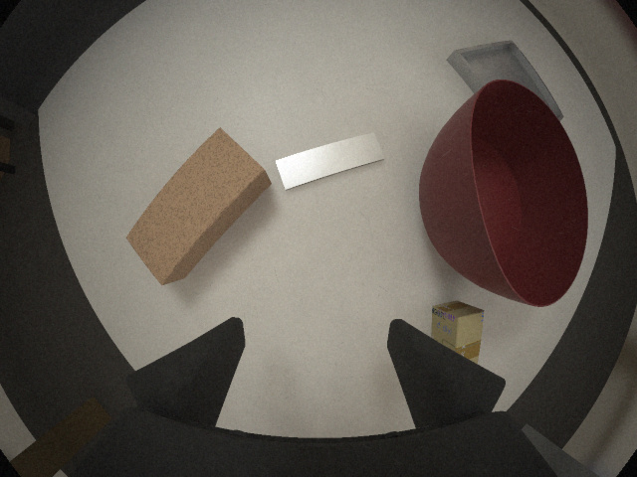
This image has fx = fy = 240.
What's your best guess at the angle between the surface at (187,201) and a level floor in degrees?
~0°
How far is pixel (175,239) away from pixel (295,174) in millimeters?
~98 millimetres
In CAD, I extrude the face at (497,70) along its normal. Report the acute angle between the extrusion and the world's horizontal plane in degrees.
~90°
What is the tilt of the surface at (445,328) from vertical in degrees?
~0°
